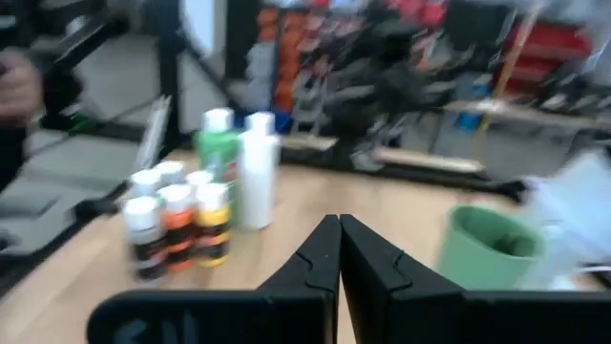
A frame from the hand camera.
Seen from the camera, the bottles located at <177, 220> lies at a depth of 331 mm.
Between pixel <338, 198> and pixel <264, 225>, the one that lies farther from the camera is pixel <338, 198>.
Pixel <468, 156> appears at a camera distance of 3154 mm.
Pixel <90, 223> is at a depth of 414 mm.
